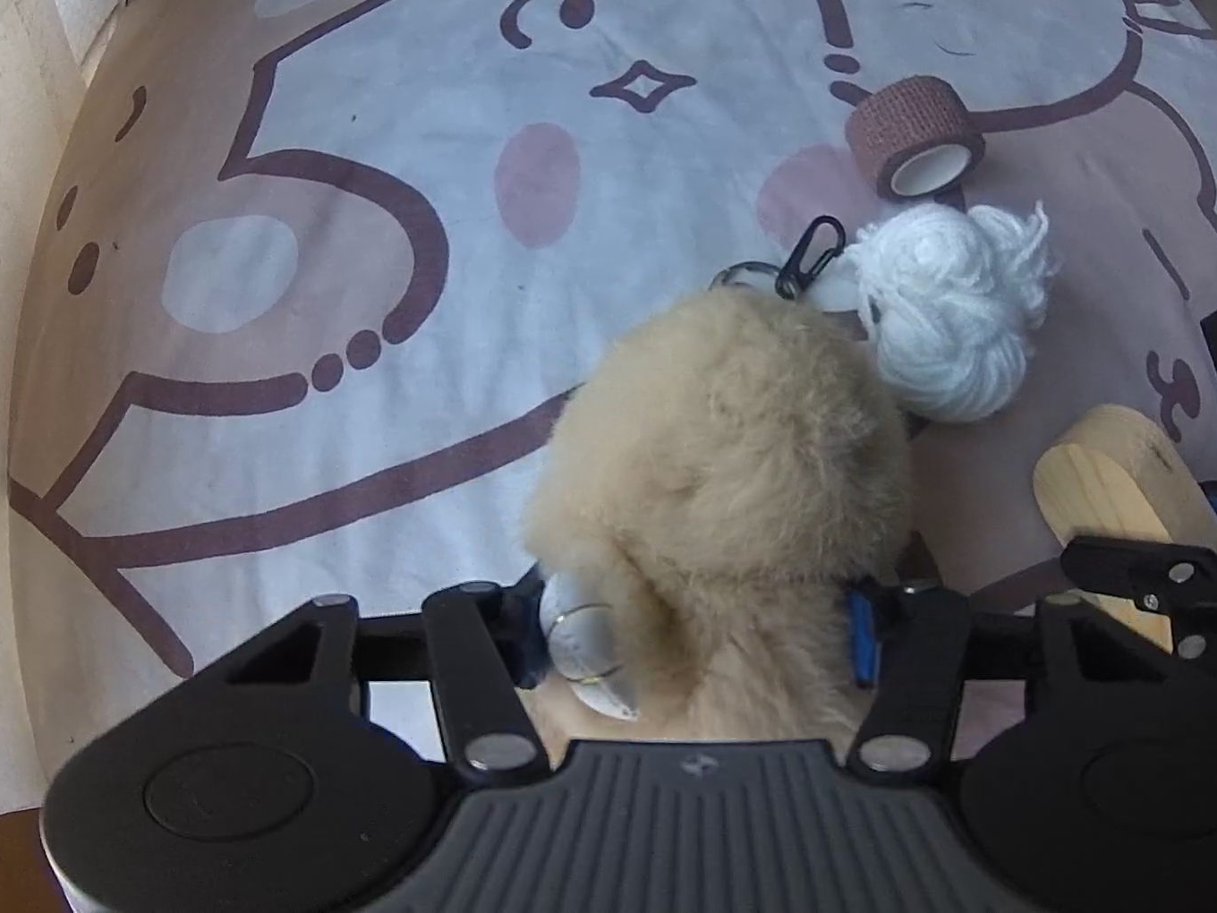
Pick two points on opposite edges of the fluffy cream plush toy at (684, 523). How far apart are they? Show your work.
Real size ≈ 7.6 cm
Edge pixels: (526, 524), (908, 522)
Size in pixels = √((908 − 526)² + (524 − 522)²) = 382 px
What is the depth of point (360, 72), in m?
0.22
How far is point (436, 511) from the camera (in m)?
0.18
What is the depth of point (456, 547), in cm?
17.6
